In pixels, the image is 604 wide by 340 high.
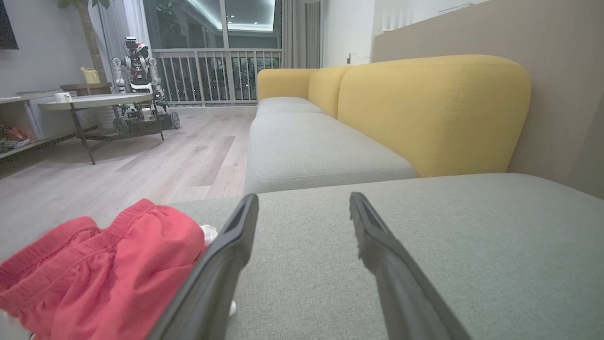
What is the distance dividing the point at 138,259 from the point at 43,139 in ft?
8.184

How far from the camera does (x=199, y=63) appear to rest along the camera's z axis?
3.585 metres

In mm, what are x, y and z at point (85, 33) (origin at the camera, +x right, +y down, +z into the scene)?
(-2507, -1517, 2571)

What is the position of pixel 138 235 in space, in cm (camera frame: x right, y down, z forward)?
(-15.1, 6.8, 21.3)

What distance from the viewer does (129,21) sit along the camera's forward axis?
3.119 meters

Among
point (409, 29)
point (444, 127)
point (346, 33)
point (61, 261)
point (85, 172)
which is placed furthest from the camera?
point (346, 33)

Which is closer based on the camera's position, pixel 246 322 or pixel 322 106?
pixel 246 322

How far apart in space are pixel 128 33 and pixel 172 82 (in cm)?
83.3

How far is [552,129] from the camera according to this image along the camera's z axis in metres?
0.639

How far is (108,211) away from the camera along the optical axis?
1123 mm

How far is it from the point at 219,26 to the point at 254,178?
3.681 meters

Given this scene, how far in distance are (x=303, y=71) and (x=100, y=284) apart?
2834mm

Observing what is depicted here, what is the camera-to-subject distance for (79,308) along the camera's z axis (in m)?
0.158

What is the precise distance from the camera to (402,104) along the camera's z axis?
0.884 metres

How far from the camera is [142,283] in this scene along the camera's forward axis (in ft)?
0.566

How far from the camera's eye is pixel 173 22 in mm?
3426

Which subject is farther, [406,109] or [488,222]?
[406,109]

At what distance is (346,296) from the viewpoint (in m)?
0.261

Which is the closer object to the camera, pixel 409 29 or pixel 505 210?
pixel 505 210

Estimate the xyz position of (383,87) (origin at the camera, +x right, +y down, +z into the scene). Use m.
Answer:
(0.373, -0.340, 1.035)

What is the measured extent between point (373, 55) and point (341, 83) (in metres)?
0.439

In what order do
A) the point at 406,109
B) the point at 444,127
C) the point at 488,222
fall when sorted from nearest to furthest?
1. the point at 488,222
2. the point at 444,127
3. the point at 406,109

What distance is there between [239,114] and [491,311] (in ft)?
11.947
